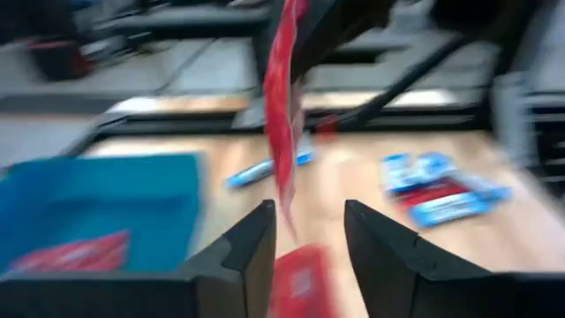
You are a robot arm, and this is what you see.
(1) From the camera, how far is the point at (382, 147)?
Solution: About 48.6 cm.
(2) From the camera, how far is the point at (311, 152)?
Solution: About 48.4 cm.
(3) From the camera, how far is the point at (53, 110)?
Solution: About 269.0 cm.
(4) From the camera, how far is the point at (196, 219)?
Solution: About 37.3 cm.
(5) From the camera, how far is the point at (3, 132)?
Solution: About 240.0 cm.
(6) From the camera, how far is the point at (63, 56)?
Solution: About 317.0 cm.
